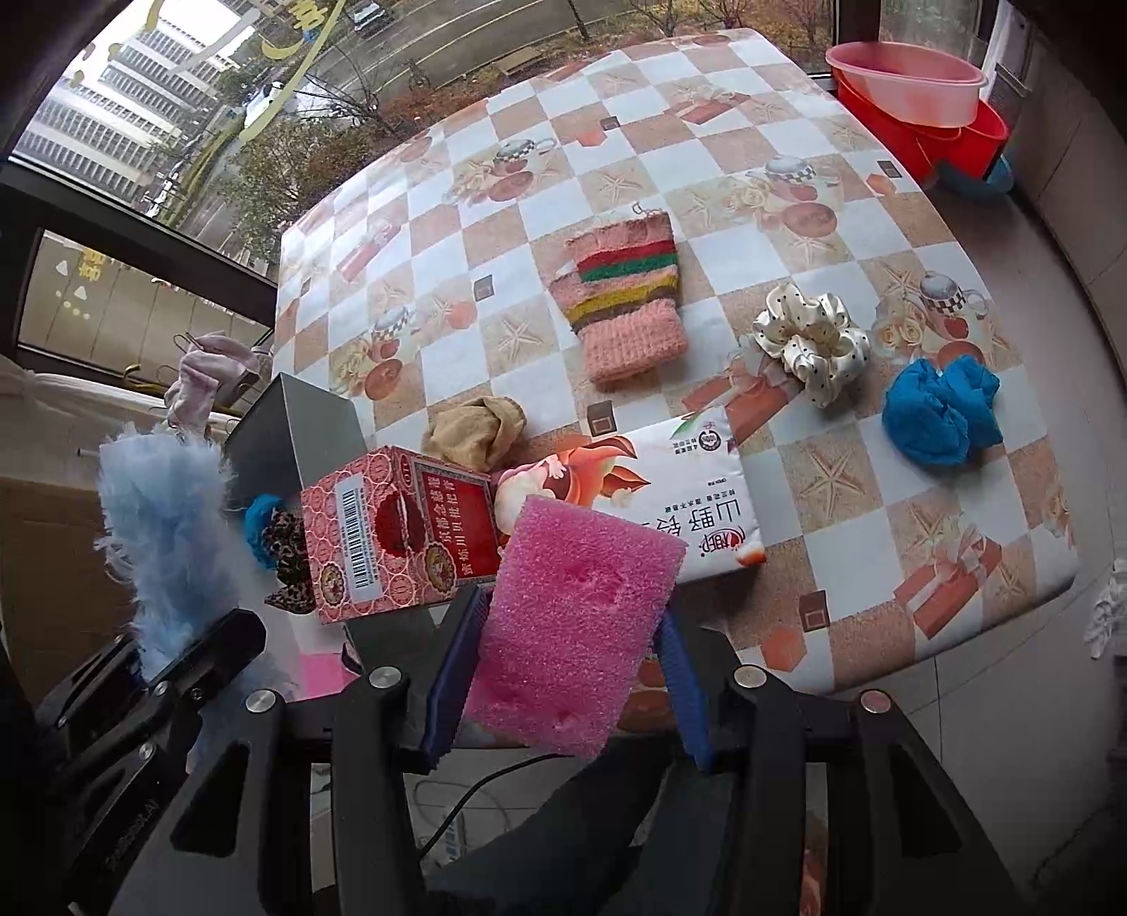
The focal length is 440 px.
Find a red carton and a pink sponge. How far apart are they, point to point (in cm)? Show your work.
Red carton: pixel (401, 529), depth ≈ 18.7 cm
Pink sponge: pixel (584, 580), depth ≈ 10.6 cm
Difference in the image plane ≈ 8.0 cm
Depth difference = 18.7 - 10.6 = 8.1 cm
Straight-line distance = √(difference in the image plane² + depth difference²) = √(8.0² + 8.1²) = 11.4 cm
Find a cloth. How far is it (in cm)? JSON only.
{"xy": [475, 434], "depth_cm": 29.5}
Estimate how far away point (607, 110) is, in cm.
35.7
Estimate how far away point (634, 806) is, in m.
0.453
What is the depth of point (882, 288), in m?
0.254
